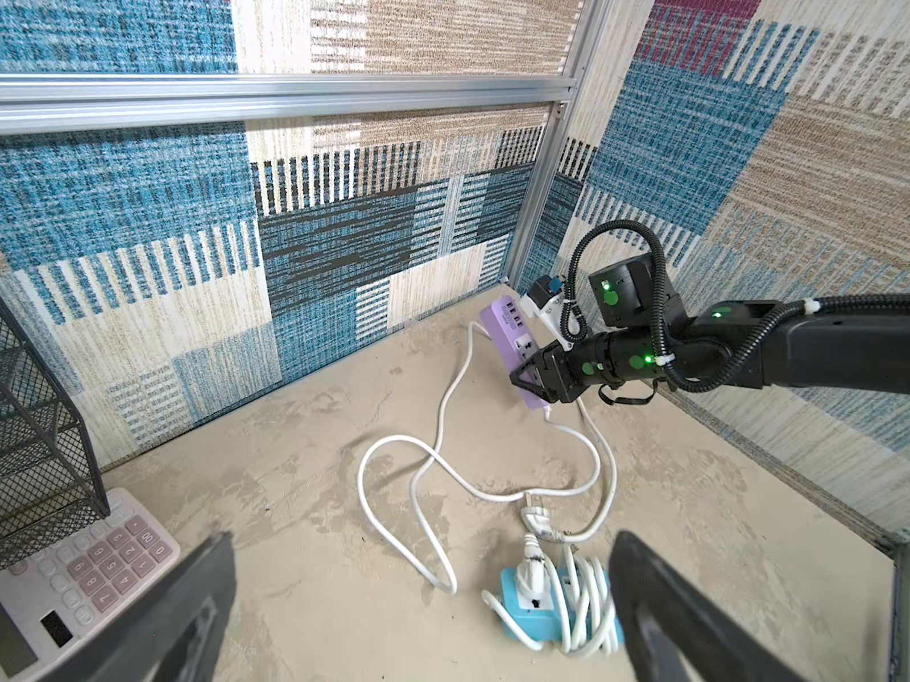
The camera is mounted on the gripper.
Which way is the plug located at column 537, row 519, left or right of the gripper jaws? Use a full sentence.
With respect to the fingers, the plug located at column 537, row 519 is located on the right.
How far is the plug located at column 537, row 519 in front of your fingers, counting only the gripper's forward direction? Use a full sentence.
The approach depth from the fingertips to the plug located at column 537, row 519 is about 257 mm.
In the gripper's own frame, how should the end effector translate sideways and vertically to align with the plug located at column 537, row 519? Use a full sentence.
To center the plug located at column 537, row 519 on the tool axis, the gripper moves 139 mm right and 314 mm down.
